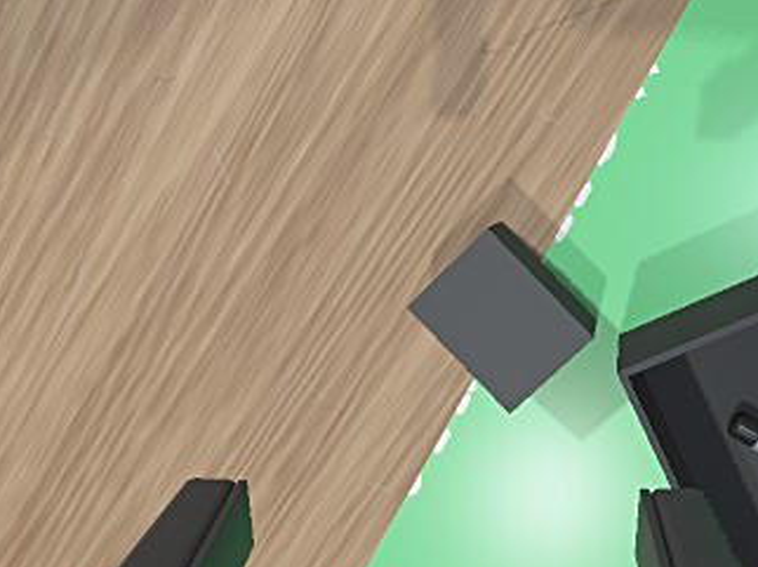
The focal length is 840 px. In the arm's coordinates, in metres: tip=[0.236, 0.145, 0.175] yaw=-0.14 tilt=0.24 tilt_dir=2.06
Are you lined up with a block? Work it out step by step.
Block: pixel (504, 316)
Going straight down, the gripper lands at: (526, 357)
Error right in the image ~ -0.007 m
Error up in the image ~ 0.012 m
Image right, in the arm's axes = (cos(yaw), sin(yaw)) = (cos(-0.14), sin(-0.14)) = (0.990, -0.140)
Image up, in the arm's axes = (-sin(yaw), cos(yaw)) = (0.140, 0.990)
Move = error right * image right + error up * image up = -0.007 * (0.990, -0.140) + 0.012 * (0.140, 0.990) = (-0.005, 0.013) m
Goal = tip + move = (0.236, 0.145) + (-0.005, 0.013) = (0.231, 0.158) m
Distance to move = sqrt((-0.005)**2 + 0.013**2) = 0.014 m
Lined up (within 0.02 m)? 0.014 < 0.02, so yes
